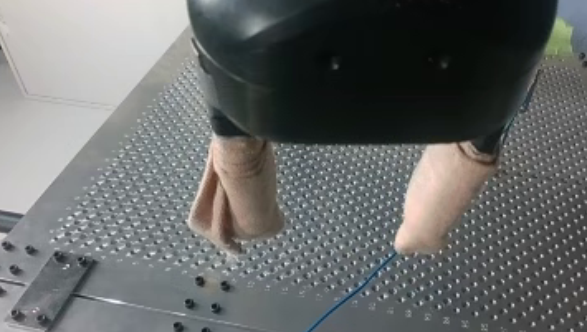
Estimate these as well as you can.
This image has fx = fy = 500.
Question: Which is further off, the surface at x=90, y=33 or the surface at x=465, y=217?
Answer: the surface at x=90, y=33

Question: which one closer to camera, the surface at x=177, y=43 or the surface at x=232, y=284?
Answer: the surface at x=232, y=284

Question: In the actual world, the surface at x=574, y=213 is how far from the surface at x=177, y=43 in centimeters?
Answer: approximately 75.6 centimetres

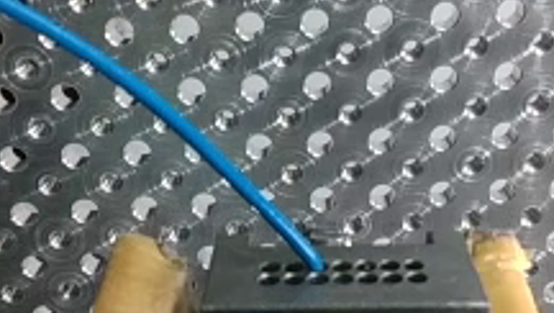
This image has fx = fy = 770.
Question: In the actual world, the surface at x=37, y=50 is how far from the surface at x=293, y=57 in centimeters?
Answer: approximately 8.1 centimetres

